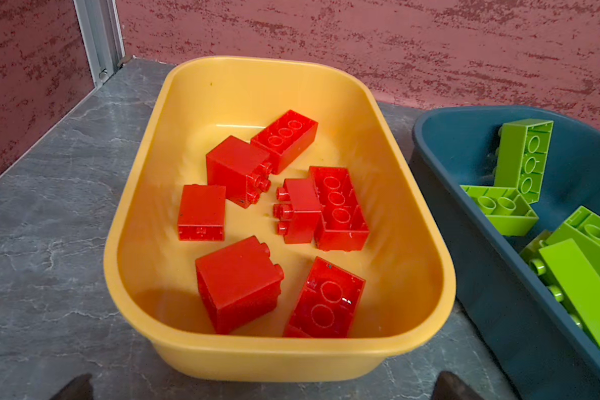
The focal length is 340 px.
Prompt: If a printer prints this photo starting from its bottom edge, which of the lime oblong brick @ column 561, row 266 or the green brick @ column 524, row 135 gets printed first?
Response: the lime oblong brick

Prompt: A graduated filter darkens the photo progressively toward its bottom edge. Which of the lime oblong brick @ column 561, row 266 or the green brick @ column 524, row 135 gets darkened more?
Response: the lime oblong brick

